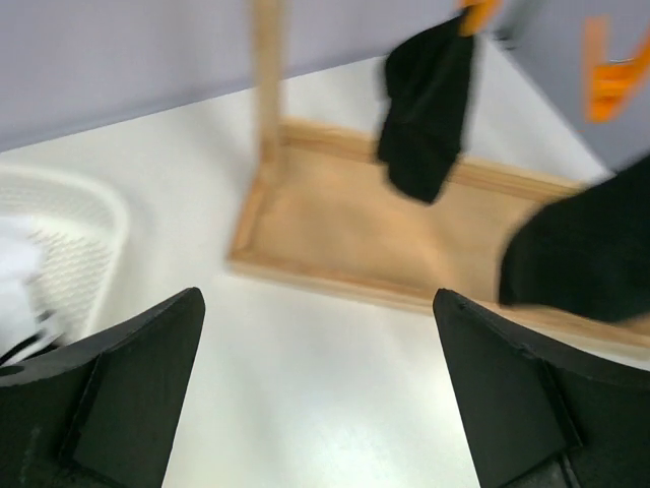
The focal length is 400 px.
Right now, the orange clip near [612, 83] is 17.0 cm from the gripper tips.
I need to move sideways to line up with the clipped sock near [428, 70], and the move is 6.8 cm right.
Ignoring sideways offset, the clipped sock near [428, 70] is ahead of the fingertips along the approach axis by 17.5 cm.
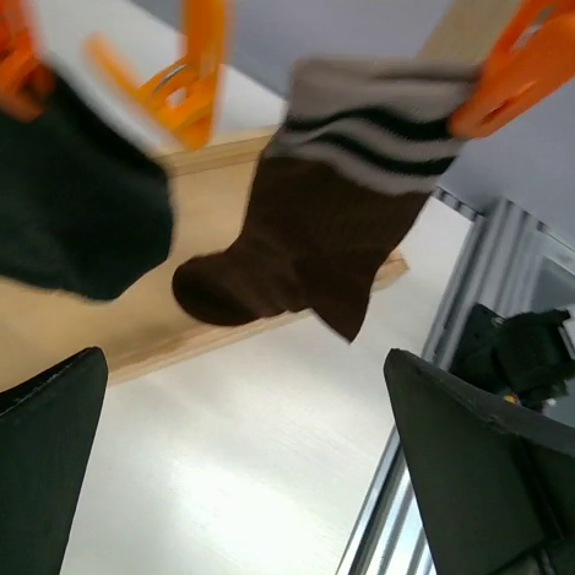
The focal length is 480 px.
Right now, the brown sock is 8.5 cm from the gripper tips.
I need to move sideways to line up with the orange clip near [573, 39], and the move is 7.7 cm right.
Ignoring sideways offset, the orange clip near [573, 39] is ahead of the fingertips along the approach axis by 3.8 cm.
